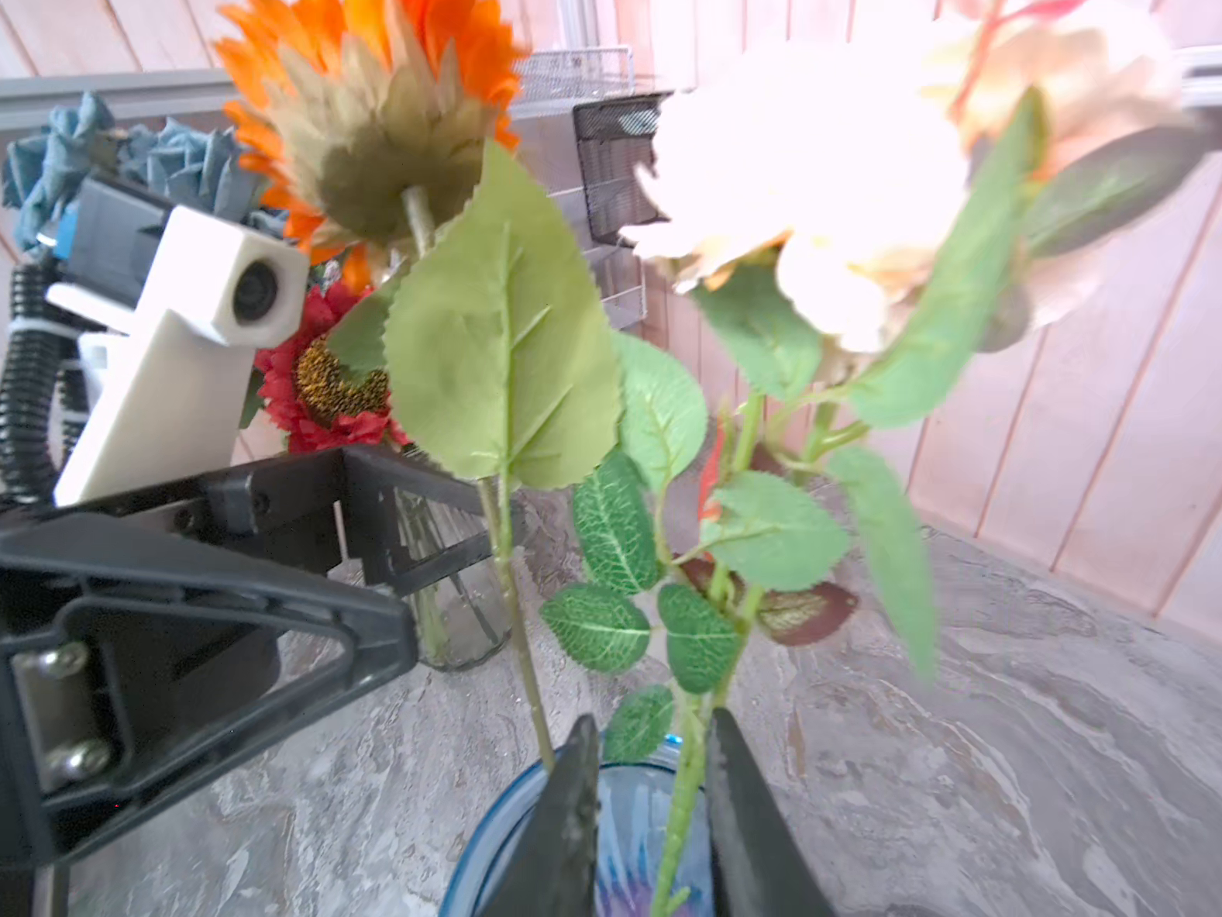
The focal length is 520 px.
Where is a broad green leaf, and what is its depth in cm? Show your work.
Pixel: (502, 369)
Edge pixels: (384, 334), (601, 303)
Span in the image = √((601 − 384)² + (334 − 303)²) = 219 px
Actual span ≈ 5.2 cm
Depth = focal length × actual span / span in the image = 520 × 5.2 / 219 = 12.3 cm
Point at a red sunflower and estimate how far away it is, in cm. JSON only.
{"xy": [326, 411], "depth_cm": 27.4}
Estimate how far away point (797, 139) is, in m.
0.092
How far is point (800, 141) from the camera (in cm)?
9.2
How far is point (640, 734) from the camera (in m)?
0.168
